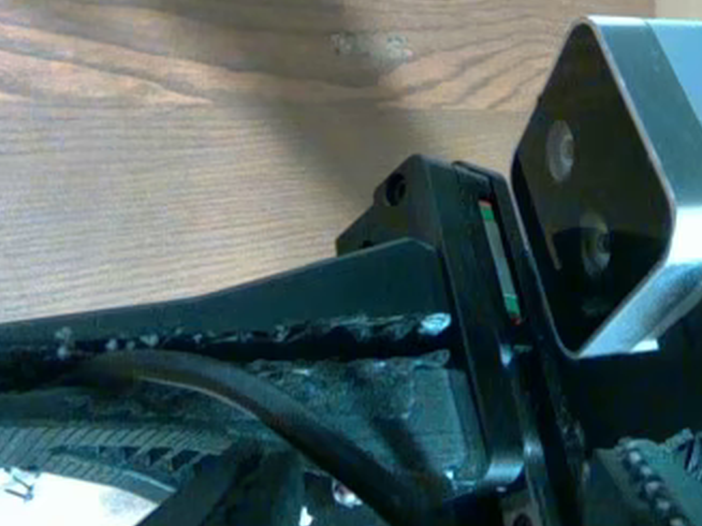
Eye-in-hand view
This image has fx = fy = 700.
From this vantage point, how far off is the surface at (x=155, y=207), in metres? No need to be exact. 0.42 metres
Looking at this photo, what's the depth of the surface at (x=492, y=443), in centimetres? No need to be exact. 12 centimetres
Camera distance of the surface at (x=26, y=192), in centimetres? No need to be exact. 37 centimetres
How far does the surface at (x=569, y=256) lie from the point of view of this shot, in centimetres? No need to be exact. 11 centimetres
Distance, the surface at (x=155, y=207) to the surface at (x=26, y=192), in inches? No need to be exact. 3 inches
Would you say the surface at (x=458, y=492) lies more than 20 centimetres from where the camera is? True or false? false
